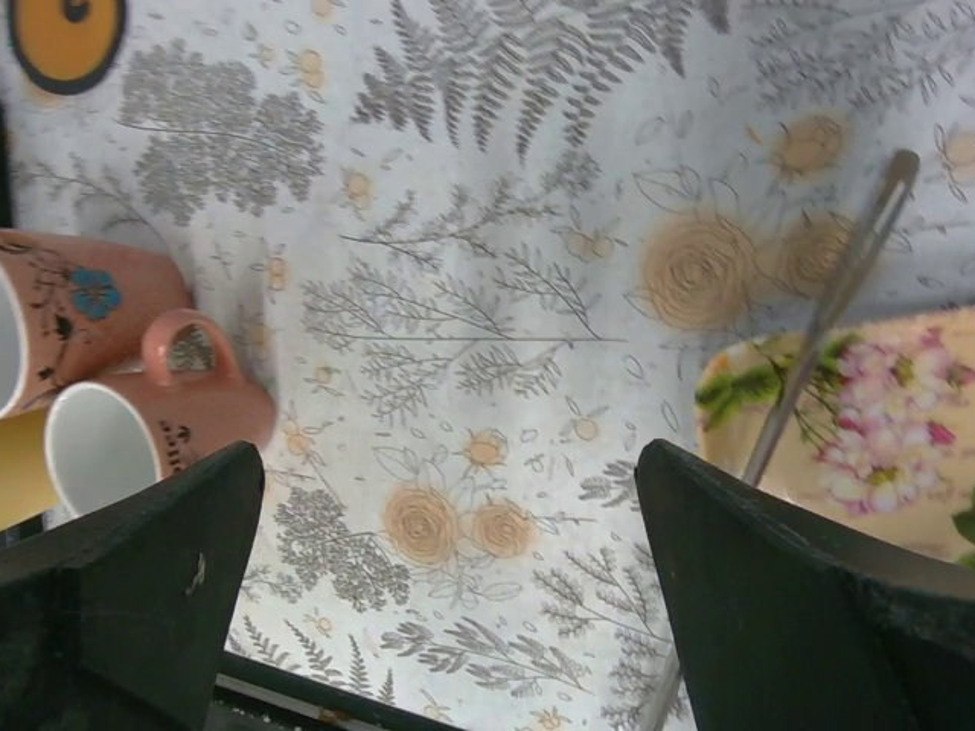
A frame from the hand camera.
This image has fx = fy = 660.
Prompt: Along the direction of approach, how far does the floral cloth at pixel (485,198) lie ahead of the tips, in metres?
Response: 0.154 metres

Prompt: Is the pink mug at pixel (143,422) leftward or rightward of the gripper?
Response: Left

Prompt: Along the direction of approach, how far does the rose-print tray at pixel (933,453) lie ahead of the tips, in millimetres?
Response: 43 millimetres

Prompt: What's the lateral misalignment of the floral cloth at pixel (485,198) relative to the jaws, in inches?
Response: Right: 0.6 inches

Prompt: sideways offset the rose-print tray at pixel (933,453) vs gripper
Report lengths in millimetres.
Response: Right: 168 millimetres

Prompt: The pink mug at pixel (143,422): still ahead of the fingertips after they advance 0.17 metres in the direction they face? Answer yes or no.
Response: No

